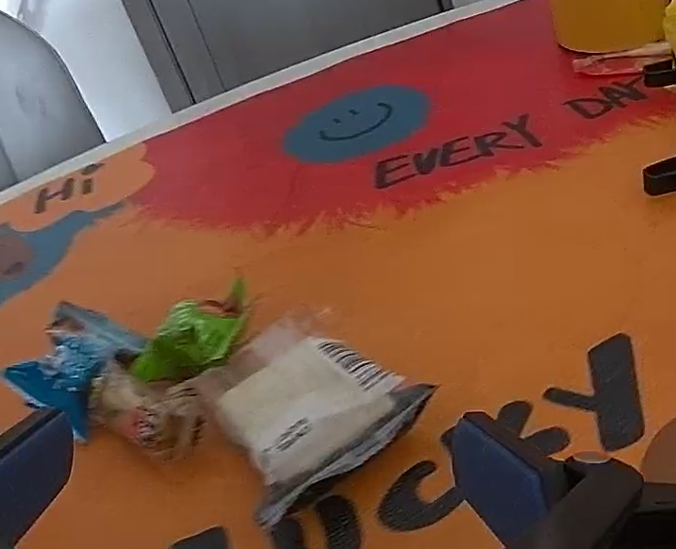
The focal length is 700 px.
Which has more distance from the camera: the surface at (96, 260) or the surface at (29, 191)? the surface at (29, 191)
Give me the depth of the surface at (529, 251). Answer in millimeters. Roughly is fine. 295 millimetres
Looking at this photo, is the surface at (601, 190) or the surface at (51, 205) farther from where the picture was taken? the surface at (51, 205)
So how far away from us is the surface at (491, 51) in this picture? Answer in millimeters. Roughly is fine. 462 millimetres
Find the depth of the surface at (326, 295). Answer in millimeters. Roughly is fine. 312 millimetres
